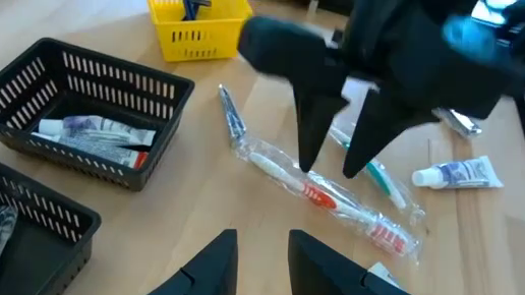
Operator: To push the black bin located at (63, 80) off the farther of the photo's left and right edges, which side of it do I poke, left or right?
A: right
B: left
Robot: B
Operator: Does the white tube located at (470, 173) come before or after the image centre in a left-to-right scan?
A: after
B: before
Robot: A
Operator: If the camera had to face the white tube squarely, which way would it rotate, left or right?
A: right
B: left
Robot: A
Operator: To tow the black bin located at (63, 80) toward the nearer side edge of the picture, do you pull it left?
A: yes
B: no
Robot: A
